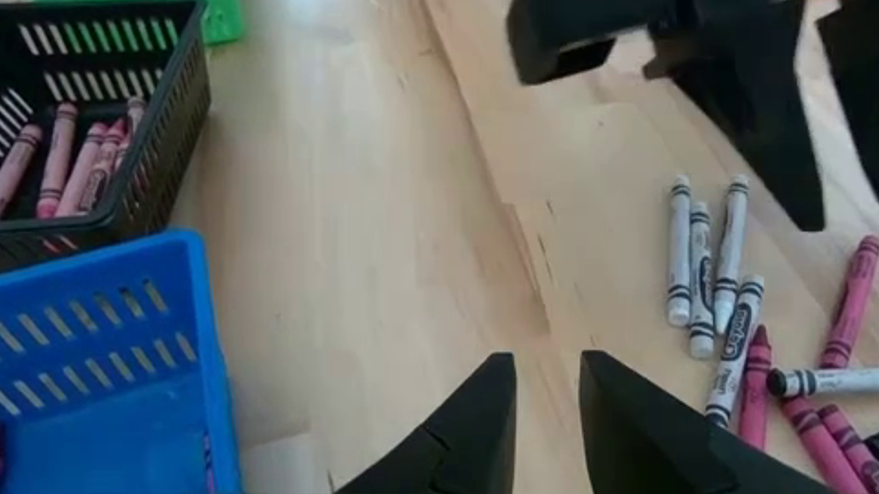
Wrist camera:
> To move the white crayon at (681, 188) away from the middle of the image, do I slide it right or left?
(A) left (B) right
B
> Which side border of the image, left or right, has less space between it and the blue slotted plastic basket at (70, 350)?
(A) left (B) right
A
